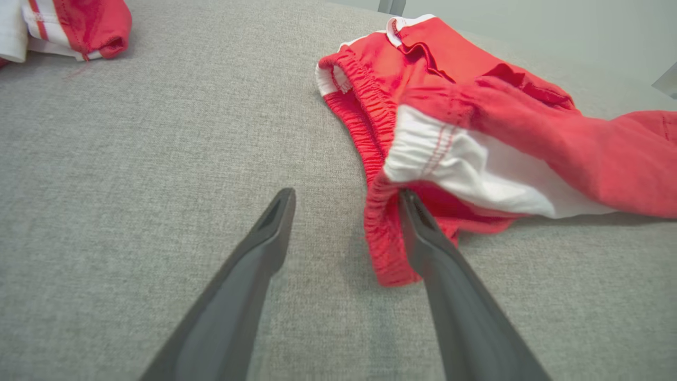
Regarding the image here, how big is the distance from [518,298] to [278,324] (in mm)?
120

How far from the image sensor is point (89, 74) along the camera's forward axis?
162mm

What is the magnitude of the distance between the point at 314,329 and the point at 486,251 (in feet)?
0.327

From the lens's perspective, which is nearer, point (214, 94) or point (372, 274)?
point (372, 274)

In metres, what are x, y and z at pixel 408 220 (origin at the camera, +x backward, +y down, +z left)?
(-0.086, 0.014, -0.023)

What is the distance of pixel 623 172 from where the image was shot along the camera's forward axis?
0.446ft

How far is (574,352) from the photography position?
4.85 inches

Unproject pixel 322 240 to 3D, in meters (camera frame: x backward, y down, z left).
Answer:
(-0.127, 0.030, 0.009)

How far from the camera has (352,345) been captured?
10.8 cm

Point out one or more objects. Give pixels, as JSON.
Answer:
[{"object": "garment", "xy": [476, 106]}]

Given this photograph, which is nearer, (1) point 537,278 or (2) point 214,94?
(1) point 537,278

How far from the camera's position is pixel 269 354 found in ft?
0.331

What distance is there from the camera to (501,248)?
14.2cm

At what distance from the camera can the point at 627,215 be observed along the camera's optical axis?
0.572ft

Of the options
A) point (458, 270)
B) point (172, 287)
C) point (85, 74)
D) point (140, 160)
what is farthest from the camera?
point (85, 74)

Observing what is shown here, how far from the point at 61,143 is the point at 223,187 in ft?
0.301

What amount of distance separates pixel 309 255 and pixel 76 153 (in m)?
0.133

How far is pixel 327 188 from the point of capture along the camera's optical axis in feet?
0.470
